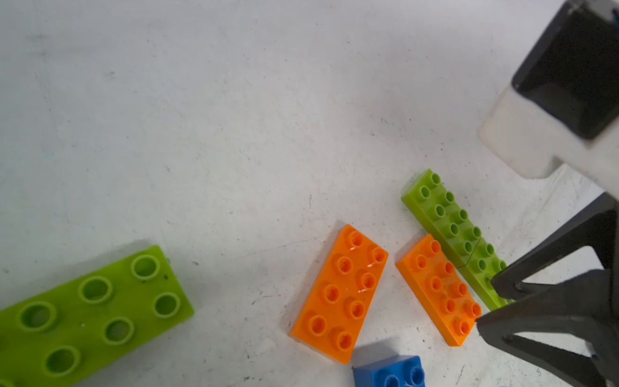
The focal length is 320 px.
Input: As seen in the photo, which lies farther from the camera: the spot at pixel (450, 296) or the spot at pixel (559, 325)?
Output: The spot at pixel (450, 296).
Input: Compute the depth of the spot at pixel (101, 37) in camera coordinates. Give it in millimeters. No need to be exact.
Output: 174 mm.
Input: Measure how much further back the spot at pixel (162, 24) is relative to the spot at pixel (65, 227). Give it in millimeters. No need to be exact.
Output: The spot at pixel (162, 24) is 47 mm farther back.
Input: Distance from camera: which is greater, the spot at pixel (271, 204) or the spot at pixel (536, 378)?
Output: The spot at pixel (536, 378) is the farther one.
Input: How far is the spot at pixel (65, 227) away from the spot at pixel (559, 325) in millimeters? No need to be exact.
Output: About 197 mm.
